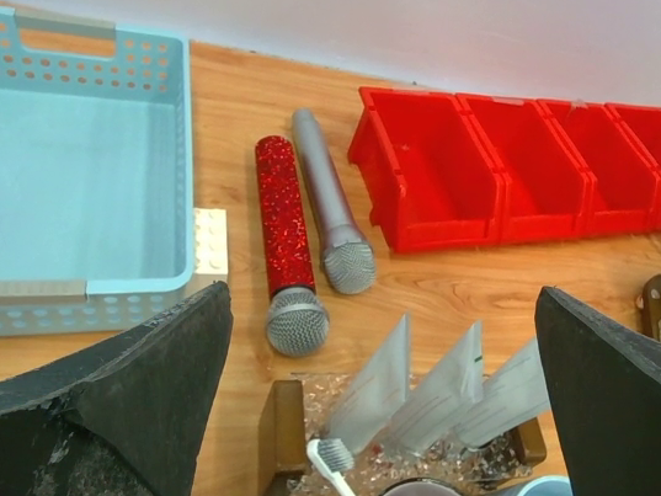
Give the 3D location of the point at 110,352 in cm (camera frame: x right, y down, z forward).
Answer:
(-3.9, 1.9, 10.0)

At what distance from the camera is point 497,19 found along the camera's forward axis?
677 millimetres

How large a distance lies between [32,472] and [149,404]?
0.032m

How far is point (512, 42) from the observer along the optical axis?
707 mm

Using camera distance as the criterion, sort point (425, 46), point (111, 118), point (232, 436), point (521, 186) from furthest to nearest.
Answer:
point (425, 46) → point (521, 186) → point (111, 118) → point (232, 436)

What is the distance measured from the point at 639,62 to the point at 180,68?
2.129 ft

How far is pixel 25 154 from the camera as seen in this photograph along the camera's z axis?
0.504 m

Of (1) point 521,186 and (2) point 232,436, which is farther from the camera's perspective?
(1) point 521,186

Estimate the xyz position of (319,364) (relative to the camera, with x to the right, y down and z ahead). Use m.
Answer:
(-0.008, 0.097, 0.449)

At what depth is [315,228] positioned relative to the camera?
532 mm

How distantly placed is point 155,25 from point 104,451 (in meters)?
0.682

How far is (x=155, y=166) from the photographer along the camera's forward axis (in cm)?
53.0

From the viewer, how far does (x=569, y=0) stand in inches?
25.94

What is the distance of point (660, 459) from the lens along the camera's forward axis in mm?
79

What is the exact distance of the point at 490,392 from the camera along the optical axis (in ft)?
1.106

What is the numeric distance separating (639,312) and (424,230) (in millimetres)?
281

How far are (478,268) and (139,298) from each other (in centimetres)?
33.5

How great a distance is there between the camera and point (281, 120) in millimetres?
620

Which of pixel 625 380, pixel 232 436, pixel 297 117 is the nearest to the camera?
pixel 625 380

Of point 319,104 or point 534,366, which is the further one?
point 319,104

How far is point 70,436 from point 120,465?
0.055 ft

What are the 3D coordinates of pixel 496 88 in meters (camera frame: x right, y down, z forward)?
(0.248, -0.240, 0.767)

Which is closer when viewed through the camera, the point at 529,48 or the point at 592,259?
the point at 592,259
